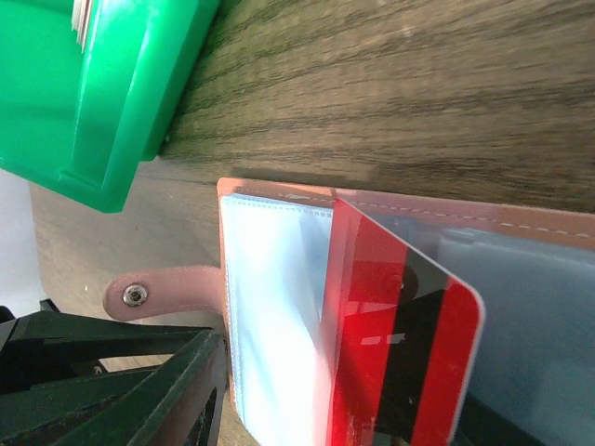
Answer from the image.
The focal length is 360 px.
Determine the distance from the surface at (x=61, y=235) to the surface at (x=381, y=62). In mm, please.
429
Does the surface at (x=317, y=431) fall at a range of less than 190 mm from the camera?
yes
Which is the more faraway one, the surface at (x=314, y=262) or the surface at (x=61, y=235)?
surface at (x=61, y=235)
